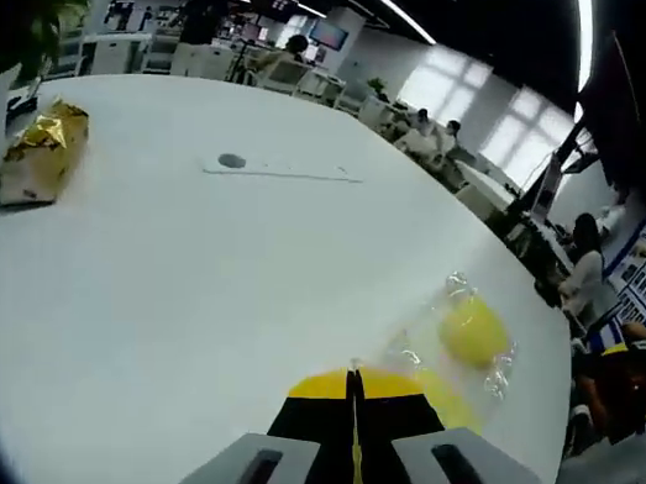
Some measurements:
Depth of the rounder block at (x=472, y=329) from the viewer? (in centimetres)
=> about 21.5 centimetres
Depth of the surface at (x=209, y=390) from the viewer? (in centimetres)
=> about 12.9 centimetres
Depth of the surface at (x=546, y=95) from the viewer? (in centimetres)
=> about 275.4 centimetres
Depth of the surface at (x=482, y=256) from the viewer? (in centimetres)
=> about 48.2 centimetres
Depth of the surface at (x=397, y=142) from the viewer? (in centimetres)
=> about 349.6 centimetres
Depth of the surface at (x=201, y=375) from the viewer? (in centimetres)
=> about 13.4 centimetres
